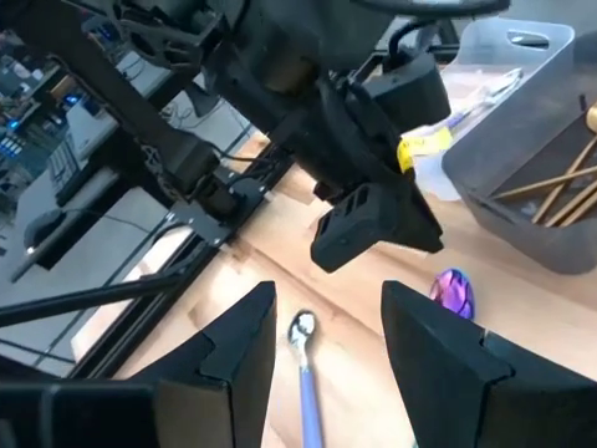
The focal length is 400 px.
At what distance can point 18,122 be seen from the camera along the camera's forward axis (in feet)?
11.336

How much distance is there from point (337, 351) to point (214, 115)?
3186 millimetres

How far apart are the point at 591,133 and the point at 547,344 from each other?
22.3 cm

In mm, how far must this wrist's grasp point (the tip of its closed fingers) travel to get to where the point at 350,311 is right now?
339

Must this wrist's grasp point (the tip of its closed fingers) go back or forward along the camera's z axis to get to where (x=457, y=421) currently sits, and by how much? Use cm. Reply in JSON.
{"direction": "back", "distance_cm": 4.0}

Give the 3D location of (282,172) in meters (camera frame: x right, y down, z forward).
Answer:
(-0.026, -0.085, 0.665)

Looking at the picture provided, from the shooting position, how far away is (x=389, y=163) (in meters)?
0.274

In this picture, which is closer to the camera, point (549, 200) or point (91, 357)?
point (549, 200)

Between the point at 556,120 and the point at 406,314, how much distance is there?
420mm

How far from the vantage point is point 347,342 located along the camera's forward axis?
415 millimetres

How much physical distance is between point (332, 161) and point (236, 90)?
0.250 feet

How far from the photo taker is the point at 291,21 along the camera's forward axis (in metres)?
0.188

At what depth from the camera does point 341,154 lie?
26.7cm

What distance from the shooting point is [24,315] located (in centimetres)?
50.4

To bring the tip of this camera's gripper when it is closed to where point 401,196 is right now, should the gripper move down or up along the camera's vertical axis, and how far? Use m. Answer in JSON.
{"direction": "up", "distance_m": 0.038}

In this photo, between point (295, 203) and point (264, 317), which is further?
point (295, 203)

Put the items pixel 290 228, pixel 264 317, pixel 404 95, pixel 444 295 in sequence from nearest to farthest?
pixel 264 317
pixel 404 95
pixel 444 295
pixel 290 228

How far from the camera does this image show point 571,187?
0.376 metres

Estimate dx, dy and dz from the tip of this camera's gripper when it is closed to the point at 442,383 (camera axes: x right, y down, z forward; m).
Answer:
(0.017, 0.011, -0.035)

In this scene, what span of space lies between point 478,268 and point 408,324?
13.12 inches

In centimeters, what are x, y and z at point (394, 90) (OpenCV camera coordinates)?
(6.1, -8.4, 25.5)

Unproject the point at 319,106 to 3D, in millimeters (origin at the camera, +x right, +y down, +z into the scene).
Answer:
(13, -74, 255)

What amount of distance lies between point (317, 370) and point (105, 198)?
0.767m

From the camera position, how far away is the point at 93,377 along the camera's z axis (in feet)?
1.950

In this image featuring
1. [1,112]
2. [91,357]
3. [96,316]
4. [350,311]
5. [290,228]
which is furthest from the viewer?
[1,112]

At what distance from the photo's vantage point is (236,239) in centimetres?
63.3

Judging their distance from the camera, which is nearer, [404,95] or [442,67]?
[404,95]
